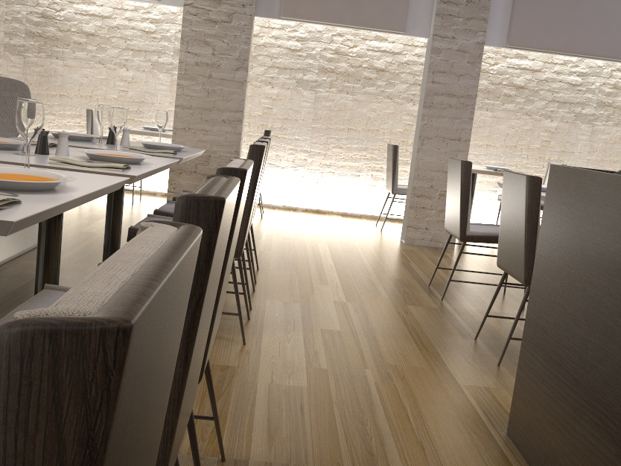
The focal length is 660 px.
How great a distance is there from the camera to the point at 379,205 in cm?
771

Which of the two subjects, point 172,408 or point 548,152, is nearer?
point 172,408

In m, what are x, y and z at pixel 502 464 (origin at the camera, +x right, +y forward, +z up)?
(0.63, 2.17, -0.75)

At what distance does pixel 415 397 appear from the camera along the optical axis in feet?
8.64

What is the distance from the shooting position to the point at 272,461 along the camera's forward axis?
2027 millimetres

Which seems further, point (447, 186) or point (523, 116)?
point (523, 116)

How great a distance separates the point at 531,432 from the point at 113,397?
6.82ft

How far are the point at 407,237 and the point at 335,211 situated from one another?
1.60 m

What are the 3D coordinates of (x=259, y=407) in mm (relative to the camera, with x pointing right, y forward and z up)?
(-182, 2384, -624)

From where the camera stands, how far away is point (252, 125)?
7.49m

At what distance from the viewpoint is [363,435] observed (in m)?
2.27

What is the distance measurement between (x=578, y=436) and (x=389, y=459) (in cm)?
58

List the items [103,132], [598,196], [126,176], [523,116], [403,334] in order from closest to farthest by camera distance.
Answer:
[598,196] < [126,176] < [403,334] < [103,132] < [523,116]

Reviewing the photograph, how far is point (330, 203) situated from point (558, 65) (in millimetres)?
3071

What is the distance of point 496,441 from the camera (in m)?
2.34

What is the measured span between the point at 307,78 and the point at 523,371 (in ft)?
18.5

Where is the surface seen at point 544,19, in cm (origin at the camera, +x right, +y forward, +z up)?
(217, 605, 198)

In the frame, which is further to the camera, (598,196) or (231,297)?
(231,297)

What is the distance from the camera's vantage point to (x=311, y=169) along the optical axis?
7605 mm

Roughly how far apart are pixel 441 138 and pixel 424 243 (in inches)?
39.5

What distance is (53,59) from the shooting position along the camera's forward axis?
7285 mm

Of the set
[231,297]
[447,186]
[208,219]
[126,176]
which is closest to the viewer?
[208,219]

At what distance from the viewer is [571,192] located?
2061 millimetres
